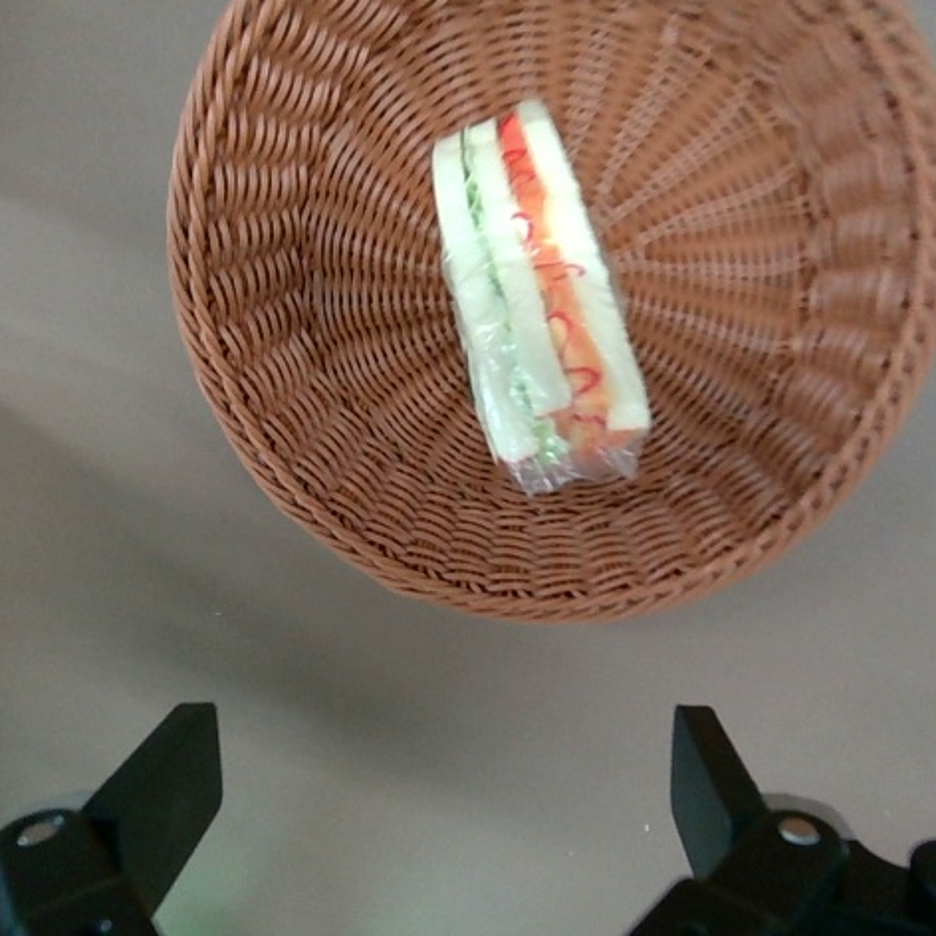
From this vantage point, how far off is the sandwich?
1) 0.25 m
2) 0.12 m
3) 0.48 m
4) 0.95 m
1
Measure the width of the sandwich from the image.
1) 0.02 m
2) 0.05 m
2
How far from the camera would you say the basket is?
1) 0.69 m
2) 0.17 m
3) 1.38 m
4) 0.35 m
4
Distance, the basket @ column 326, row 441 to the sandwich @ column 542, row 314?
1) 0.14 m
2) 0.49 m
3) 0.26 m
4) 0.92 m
1
